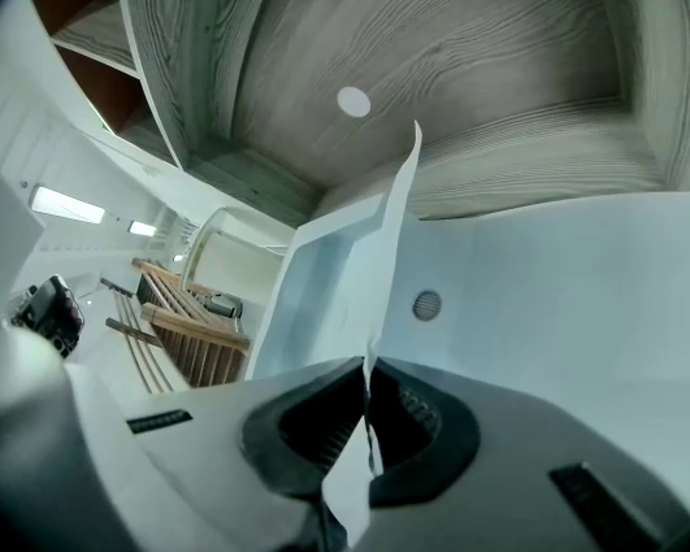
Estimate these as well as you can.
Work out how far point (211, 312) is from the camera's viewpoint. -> 289.0 cm
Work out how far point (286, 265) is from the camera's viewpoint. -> 31.7 cm
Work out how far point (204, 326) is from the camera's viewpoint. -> 193.5 cm
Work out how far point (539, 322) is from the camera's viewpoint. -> 9.1 cm
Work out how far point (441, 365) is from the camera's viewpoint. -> 13.7 cm
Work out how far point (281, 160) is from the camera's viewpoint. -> 42.8 cm
